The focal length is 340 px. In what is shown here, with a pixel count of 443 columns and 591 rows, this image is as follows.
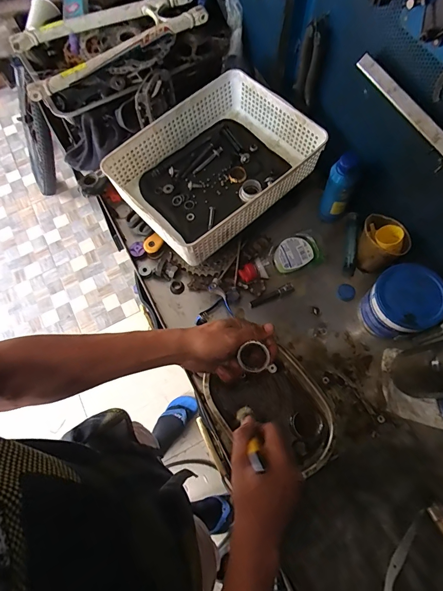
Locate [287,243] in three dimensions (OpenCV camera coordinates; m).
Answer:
(0.117, -0.093, 0.616)

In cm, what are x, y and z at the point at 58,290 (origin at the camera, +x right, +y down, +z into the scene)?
(-74.6, -2.2, 157.6)

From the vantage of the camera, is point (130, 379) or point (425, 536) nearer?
point (425, 536)

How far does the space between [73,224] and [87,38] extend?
108.2 centimetres

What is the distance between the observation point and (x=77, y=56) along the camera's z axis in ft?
2.432

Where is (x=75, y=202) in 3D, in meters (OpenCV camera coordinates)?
(-0.725, -0.464, 1.714)

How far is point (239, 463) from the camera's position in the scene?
425 mm

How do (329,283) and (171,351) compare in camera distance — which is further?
(329,283)

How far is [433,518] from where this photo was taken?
45.4 centimetres

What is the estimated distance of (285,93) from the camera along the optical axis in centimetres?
66.2

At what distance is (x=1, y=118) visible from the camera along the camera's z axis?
2.008 m

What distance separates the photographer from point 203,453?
1.293 m

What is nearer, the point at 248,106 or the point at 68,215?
the point at 248,106

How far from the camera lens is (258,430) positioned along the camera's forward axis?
0.461 meters

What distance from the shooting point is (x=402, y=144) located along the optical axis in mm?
492

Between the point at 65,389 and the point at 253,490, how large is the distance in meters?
0.254

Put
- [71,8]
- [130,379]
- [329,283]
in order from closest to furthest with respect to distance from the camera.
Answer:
[329,283], [71,8], [130,379]

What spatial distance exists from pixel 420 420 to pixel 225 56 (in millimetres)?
770

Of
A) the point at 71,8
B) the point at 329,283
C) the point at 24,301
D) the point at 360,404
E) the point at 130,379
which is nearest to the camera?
the point at 360,404

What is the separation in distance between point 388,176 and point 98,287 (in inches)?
52.33

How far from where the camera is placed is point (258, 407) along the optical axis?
0.559 m

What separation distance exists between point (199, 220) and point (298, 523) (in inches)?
19.97

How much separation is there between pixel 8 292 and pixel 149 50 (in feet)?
4.267
